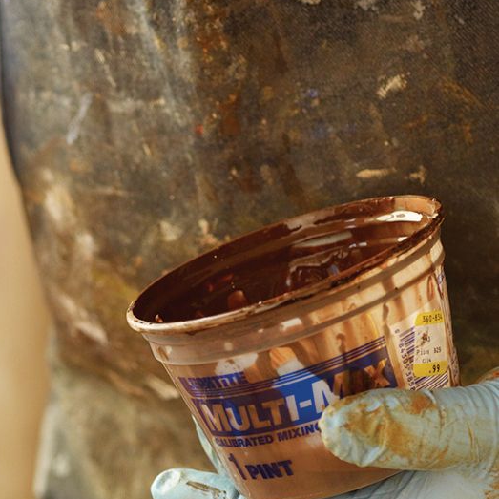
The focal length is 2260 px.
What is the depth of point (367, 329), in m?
0.76
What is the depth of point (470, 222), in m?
0.87
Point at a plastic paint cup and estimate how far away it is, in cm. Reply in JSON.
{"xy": [301, 337], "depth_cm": 75.4}
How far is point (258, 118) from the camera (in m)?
0.89
